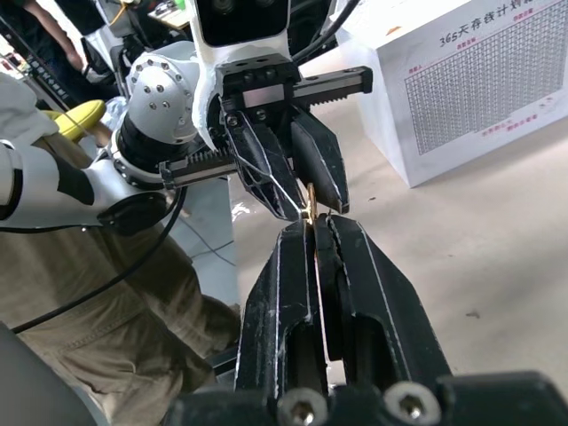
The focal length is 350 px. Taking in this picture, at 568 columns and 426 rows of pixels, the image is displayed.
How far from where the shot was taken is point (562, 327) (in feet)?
0.710

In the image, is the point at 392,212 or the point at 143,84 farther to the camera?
the point at 392,212

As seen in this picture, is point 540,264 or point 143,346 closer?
point 540,264

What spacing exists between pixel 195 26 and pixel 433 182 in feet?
0.865

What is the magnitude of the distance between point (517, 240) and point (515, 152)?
0.104m

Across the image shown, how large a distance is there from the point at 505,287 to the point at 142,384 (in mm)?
672

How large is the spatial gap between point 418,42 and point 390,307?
0.825ft

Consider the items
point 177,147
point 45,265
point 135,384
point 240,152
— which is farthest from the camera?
point 135,384

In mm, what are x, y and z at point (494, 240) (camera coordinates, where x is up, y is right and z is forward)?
(-23, 172, 276)

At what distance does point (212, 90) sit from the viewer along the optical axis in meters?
0.181

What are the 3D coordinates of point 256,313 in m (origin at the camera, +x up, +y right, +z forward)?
(-0.019, -0.004, 0.065)

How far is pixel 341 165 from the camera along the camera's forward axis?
0.424 ft

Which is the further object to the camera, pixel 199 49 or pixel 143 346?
pixel 143 346

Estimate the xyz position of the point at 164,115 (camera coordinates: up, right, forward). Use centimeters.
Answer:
(7.2, -8.6, 26.2)

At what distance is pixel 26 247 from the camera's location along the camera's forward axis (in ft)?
1.506

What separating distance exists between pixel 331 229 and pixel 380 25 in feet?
0.851

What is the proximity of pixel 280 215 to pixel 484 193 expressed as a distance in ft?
0.844

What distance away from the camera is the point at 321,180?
132 mm

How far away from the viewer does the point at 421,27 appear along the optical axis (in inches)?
9.77

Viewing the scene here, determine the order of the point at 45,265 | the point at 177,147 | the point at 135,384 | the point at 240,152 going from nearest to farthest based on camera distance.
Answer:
the point at 240,152 → the point at 177,147 → the point at 45,265 → the point at 135,384

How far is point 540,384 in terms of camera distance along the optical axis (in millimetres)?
46

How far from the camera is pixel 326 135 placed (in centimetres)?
14.6

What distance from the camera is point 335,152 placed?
0.446ft
